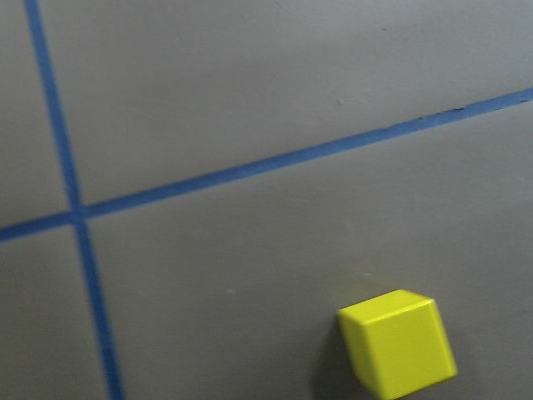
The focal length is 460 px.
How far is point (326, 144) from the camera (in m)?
0.352
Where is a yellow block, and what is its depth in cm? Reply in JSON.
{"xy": [399, 350], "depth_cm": 28.5}
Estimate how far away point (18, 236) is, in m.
0.319
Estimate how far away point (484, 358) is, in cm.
34.0
